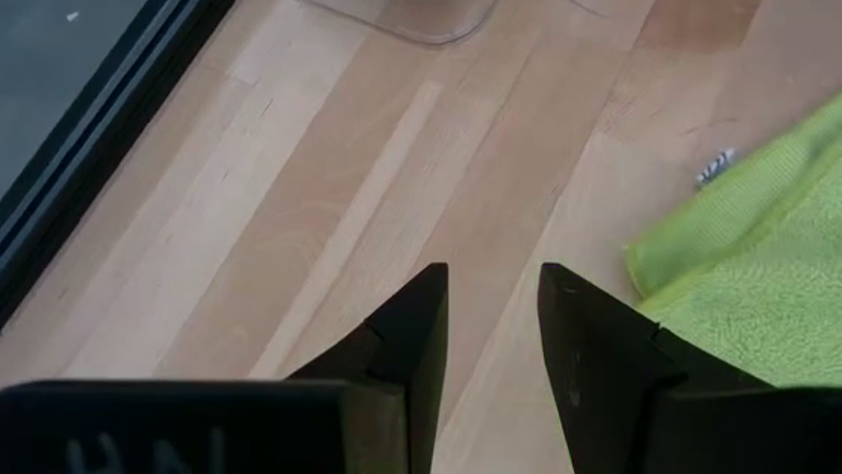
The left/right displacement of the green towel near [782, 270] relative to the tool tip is 13 centimeters right.
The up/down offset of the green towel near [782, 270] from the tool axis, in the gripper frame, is 4 centimeters down.
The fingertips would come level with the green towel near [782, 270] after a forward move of 9 centimeters.
